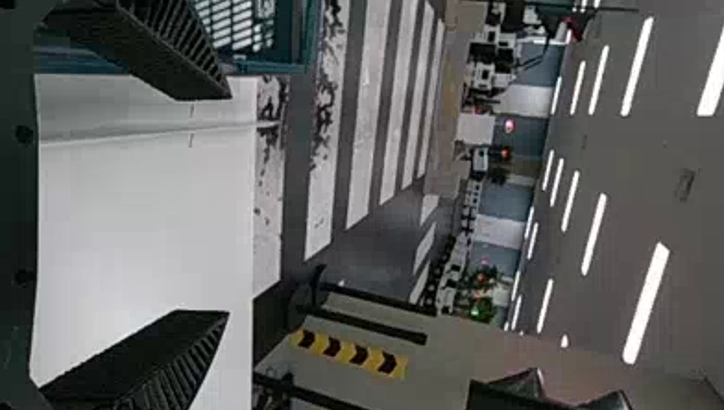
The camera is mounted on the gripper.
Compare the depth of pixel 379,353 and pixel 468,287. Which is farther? pixel 468,287
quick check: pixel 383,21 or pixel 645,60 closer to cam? pixel 383,21
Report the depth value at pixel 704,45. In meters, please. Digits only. 3.48
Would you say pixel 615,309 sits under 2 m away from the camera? no
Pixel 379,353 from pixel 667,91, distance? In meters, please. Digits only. 4.09
